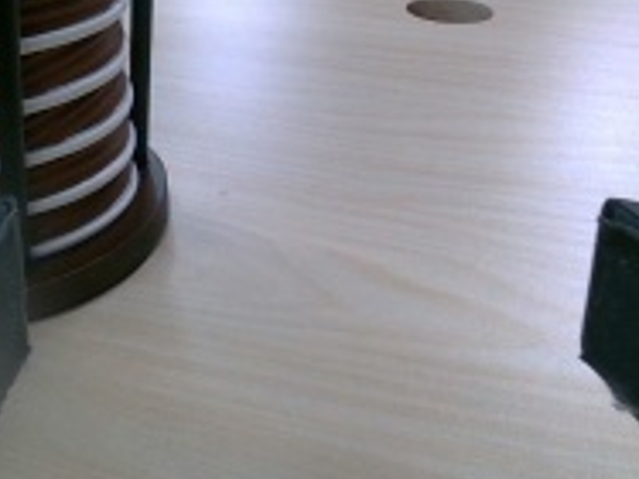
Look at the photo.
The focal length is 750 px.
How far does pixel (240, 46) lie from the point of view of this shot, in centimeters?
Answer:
37.6
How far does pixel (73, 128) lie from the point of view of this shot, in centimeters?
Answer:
18.7
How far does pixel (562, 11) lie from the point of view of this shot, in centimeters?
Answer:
43.8
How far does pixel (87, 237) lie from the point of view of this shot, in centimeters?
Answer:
20.6
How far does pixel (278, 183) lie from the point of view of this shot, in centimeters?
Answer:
26.3
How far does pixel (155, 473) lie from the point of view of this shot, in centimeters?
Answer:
16.0
